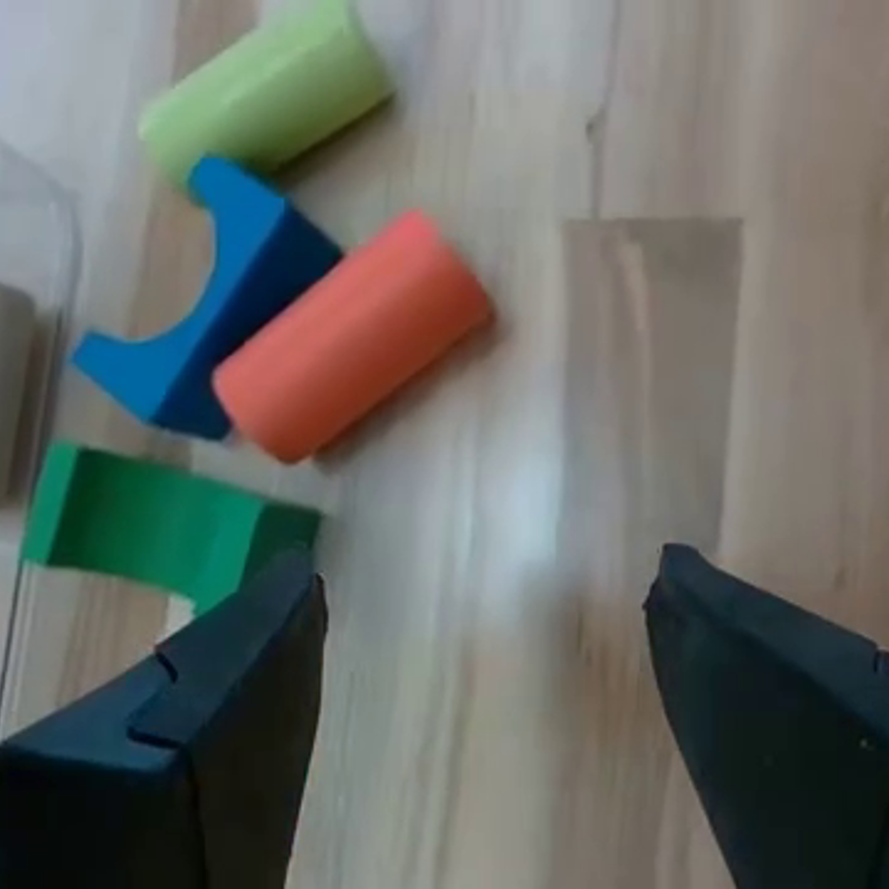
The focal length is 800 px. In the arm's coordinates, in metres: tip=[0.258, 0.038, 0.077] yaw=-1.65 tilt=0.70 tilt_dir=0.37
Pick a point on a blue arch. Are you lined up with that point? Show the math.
Blue arch: pixel (208, 297)
Going straight down, the gripper lands at: (569, 623)
Offset right in the image ≈ -0.071 m
Offset up in the image ≈ 0.072 m
Image right, in the arm's axes = (cos(yaw), sin(yaw)) = (cos(-1.65), sin(-1.65)) = (-0.079, -0.997)
Image up, in the arm's axes = (-sin(yaw), cos(yaw)) = (0.997, -0.079)
Move = offset right × image right + offset up × image up = -0.071 × (-0.079, -0.997) + 0.072 × (0.997, -0.079) = (0.077, 0.065) m
Target = tip + move = (0.258, 0.038) + (0.077, 0.065) = (0.335, 0.103) m
Length of the move = √(0.077² + 0.065²) = 0.101 m
Lined up (within 0.02 m)? 0.101 ≥ 0.02, so no
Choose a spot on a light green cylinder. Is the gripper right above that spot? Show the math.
Light green cylinder: pixel (267, 87)
Going straight down, the gripper lands at: (569, 623)
Offset right in the image ≈ -0.058 m
Offset up in the image ≈ 0.123 m
Image right, in the arm's axes = (cos(yaw), sin(yaw)) = (cos(-1.65), sin(-1.65)) = (-0.079, -0.997)
Image up, in the arm's axes = (-sin(yaw), cos(yaw)) = (0.997, -0.079)
Move = offset right × image right + offset up × image up = -0.058 × (-0.079, -0.997) + 0.123 × (0.997, -0.079) = (0.127, 0.048) m
Target = tip + move = (0.258, 0.038) + (0.127, 0.048) = (0.385, 0.086) m
Length of the move = √(0.127² + 0.048²) = 0.136 m
Lined up (within 0.02 m)? 0.136 ≥ 0.02, so no
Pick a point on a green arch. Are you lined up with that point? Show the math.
Green arch: pixel (159, 522)
Going straight down, the gripper lands at: (569, 623)
Offset right in the image ≈ -0.093 m
Offset up in the image ≈ 0.025 m
Image right, in the arm's axes = (cos(yaw), sin(yaw)) = (cos(-1.65), sin(-1.65)) = (-0.079, -0.997)
Image up, in the arm's axes = (-sin(yaw), cos(yaw)) = (0.997, -0.079)
Move = offset right × image right + offset up × image up = -0.093 × (-0.079, -0.997) + 0.025 × (0.997, -0.079) = (0.032, 0.091) m
Target = tip + move = (0.258, 0.038) + (0.032, 0.091) = (0.290, 0.129) m
Length of the move = √(0.032² + 0.091²) = 0.096 m
Lined up (within 0.02 m)? 0.096 ≥ 0.02, so no
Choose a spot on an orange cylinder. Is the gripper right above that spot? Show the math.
Orange cylinder: pixel (356, 334)
Going straight down, the gripper lands at: (569, 623)
Offset right in the image ≈ -0.037 m
Offset up in the image ≈ 0.059 m
Image right, in the arm's axes = (cos(yaw), sin(yaw)) = (cos(-1.65), sin(-1.65)) = (-0.079, -0.997)
Image up, in the arm's axes = (-sin(yaw), cos(yaw)) = (0.997, -0.079)
Move = offset right × image right + offset up × image up = -0.037 × (-0.079, -0.997) + 0.059 × (0.997, -0.079) = (0.062, 0.032) m
Target = tip + move = (0.258, 0.038) + (0.062, 0.032) = (0.320, 0.070) m
Length of the move = √(0.062² + 0.032²) = 0.070 m
Lined up (within 0.02 m)? 0.070 ≥ 0.02, so no
